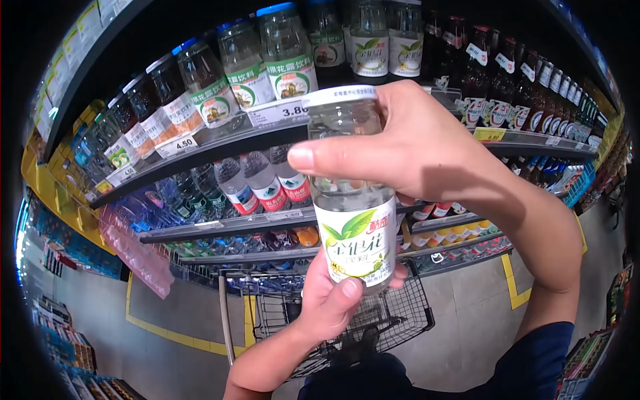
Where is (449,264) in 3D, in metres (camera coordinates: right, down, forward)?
(0.868, 0.385, 1.230)

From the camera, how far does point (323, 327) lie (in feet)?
0.569

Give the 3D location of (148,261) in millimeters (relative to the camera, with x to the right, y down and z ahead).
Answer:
(-763, 223, 608)

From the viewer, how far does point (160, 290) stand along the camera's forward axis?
66.8cm

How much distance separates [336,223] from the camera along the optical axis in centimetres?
13.5

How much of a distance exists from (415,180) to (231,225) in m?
0.531

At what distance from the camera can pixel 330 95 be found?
100 mm

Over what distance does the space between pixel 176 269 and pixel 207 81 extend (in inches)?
37.46

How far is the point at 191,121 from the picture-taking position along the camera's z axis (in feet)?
0.811

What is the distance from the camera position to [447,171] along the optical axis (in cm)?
9.3

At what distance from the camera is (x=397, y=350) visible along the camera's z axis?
3.807 ft

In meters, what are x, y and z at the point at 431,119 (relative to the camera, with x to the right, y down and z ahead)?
(0.058, -0.051, 0.096)

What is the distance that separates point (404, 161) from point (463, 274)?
174.9cm

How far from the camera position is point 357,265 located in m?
0.146

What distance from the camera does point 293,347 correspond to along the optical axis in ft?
0.680
